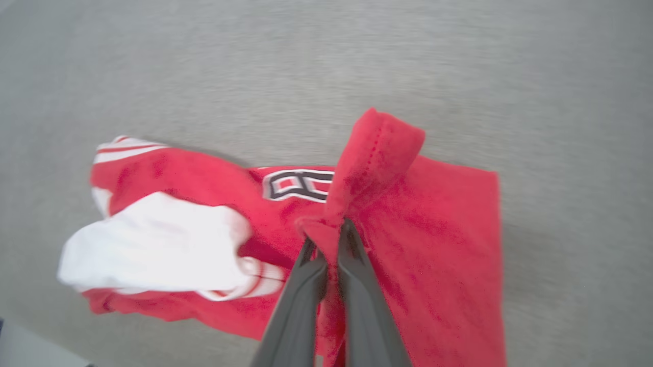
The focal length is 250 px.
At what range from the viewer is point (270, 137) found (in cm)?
20.9

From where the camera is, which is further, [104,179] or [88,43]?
[88,43]

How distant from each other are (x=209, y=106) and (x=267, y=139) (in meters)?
0.070

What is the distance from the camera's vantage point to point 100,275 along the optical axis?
0.497ft

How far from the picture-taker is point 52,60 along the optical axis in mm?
323

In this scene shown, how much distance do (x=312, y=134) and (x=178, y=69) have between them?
6.47 inches

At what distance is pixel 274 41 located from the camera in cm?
23.3

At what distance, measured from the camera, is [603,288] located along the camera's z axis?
0.147 metres

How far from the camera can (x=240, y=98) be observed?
0.735ft

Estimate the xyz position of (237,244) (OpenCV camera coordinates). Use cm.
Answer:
(-5.3, 3.7, 15.1)

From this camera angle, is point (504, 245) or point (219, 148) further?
point (219, 148)

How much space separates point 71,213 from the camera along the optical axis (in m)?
0.249

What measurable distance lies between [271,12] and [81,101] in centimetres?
23.9

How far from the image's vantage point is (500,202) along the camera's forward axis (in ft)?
0.548

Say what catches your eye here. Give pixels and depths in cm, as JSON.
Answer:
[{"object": "garment", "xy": [433, 230], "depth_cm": 16.1}]

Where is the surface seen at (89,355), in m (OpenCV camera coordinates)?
(-0.228, 0.165, 0.228)

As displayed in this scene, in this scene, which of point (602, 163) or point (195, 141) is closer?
point (602, 163)

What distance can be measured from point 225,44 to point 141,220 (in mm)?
182
